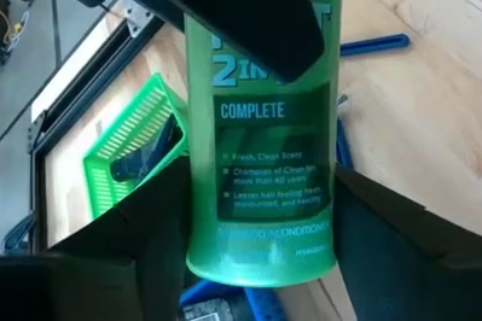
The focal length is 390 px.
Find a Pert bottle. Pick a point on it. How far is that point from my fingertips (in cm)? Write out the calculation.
Where the fingertips would meet: at (258, 176), depth ≈ 11.0 cm
Pert bottle: at (262, 121), depth ≈ 8.5 cm
Forward = object depth − fingertip depth = 8.5 − 11.0 = -2.5 cm
Right of the fingertips ≈ -0.1 cm
Down from the fingertips ≈ -1.6 cm
Distance = √(forward² + right² + down²) = √((-2.5)² + (-0.1)² + (-1.6)²) = 3.0 cm
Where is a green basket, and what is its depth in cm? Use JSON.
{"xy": [139, 122], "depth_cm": 47.3}
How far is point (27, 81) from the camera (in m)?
3.400
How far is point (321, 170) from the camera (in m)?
0.089
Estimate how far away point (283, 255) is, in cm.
8.6
